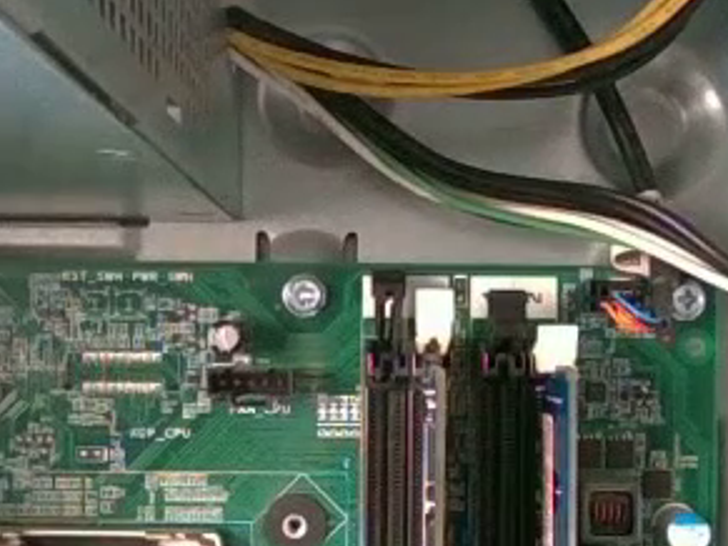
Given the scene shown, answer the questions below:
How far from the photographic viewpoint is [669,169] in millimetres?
200

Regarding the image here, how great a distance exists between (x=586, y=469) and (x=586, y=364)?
0.065 feet

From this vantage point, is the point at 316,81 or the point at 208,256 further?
the point at 208,256

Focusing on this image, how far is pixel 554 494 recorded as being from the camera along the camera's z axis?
163mm

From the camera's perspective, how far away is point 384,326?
7.13 inches

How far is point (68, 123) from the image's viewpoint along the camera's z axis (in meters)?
0.104

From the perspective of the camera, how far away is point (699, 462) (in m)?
0.186

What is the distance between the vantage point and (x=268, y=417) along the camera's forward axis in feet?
0.610

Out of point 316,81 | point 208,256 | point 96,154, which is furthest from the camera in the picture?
point 208,256

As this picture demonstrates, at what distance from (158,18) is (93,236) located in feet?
0.268

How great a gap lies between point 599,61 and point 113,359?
0.102m

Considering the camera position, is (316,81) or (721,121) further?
(721,121)

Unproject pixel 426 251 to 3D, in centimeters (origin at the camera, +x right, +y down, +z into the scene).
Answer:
(1.2, -0.4, 19.6)

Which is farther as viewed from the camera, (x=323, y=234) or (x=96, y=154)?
(x=323, y=234)

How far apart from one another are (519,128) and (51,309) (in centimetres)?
9.7

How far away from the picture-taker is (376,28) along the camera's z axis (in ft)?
0.658

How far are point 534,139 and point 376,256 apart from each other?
39mm

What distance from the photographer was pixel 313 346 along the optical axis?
18.7cm

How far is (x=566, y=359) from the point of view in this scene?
168mm

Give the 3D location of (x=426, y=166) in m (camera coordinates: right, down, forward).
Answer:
(0.011, -0.019, 0.182)

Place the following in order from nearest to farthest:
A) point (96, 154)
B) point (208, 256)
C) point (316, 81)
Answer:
point (96, 154) → point (316, 81) → point (208, 256)

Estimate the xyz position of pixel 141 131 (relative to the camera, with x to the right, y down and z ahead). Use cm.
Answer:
(-2.5, -1.6, 11.1)

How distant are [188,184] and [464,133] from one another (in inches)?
2.66
